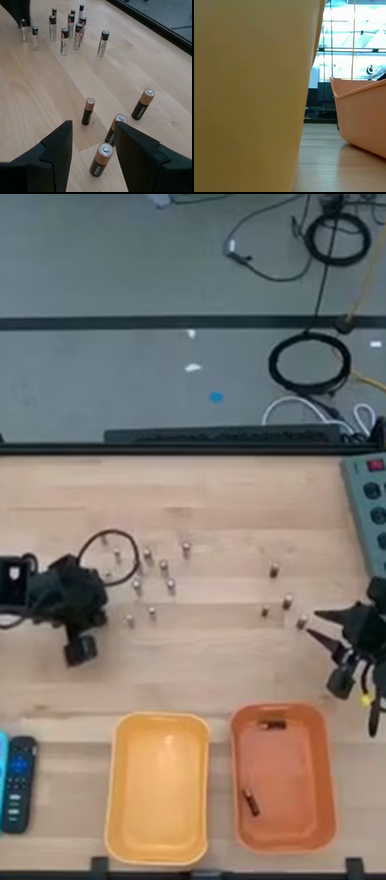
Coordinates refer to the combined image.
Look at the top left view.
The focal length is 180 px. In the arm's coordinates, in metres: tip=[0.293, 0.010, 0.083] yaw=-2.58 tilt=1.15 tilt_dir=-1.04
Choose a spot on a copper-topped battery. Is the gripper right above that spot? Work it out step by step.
Copper-topped battery: pixel (101, 158)
Going straight down, the gripper lands at: (84, 180)
Error right in the image ≈ 0.012 m
Error up in the image ≈ 0.004 m
Image right, in the arm's axes = (cos(yaw), sin(yaw)) = (cos(-2.58), sin(-2.58)) = (-0.846, -0.533)
Image up, in the arm's axes = (-sin(yaw), cos(yaw)) = (0.533, -0.846)
Move = error right · image right + error up · image up = 0.012 · (-0.846, -0.533) + 0.004 · (0.533, -0.846) = (-0.008, -0.010) m
New position = tip + move = (0.293, 0.010) + (-0.008, -0.010) = (0.285, 0.000) m
Length of the move = √((-0.008)² + (-0.010)²) = 0.013 m
Lined up (within 0.02 m)? 0.013 < 0.02, so yes
